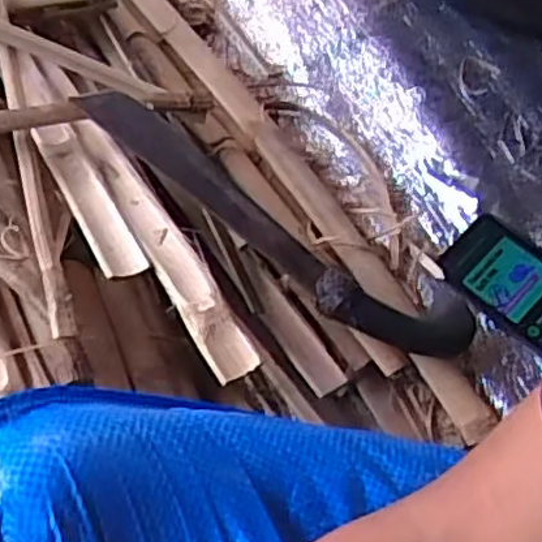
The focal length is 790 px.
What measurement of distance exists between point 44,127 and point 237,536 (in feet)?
1.246

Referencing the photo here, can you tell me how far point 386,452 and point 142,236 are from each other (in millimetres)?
259

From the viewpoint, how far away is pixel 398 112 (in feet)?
2.606

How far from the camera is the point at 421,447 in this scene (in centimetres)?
47.4

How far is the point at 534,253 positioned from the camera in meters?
0.697

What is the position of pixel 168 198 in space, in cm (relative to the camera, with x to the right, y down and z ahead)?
(-8.2, -5.8, 62.6)

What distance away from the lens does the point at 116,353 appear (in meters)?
0.579

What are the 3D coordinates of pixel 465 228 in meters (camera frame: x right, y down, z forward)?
(0.181, -0.039, 0.726)

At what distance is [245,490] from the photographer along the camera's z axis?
15.47 inches

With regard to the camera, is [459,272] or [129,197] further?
[459,272]

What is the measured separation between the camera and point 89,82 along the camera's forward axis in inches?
26.53

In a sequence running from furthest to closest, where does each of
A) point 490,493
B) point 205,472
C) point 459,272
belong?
point 459,272 → point 205,472 → point 490,493

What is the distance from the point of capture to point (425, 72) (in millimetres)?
816

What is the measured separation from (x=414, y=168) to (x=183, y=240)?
282 mm

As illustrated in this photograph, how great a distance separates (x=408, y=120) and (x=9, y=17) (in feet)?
1.289

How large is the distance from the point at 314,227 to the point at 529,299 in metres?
0.195

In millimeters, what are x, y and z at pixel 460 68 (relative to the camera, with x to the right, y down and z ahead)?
(202, -216, 826)

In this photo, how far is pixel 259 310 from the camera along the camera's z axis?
0.614 meters

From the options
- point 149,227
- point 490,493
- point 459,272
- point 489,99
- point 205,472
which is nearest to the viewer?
point 490,493

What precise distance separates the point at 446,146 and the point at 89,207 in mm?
364

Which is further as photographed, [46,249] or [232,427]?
[46,249]

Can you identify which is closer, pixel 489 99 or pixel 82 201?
pixel 82 201

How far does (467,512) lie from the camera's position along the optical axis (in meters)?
0.301
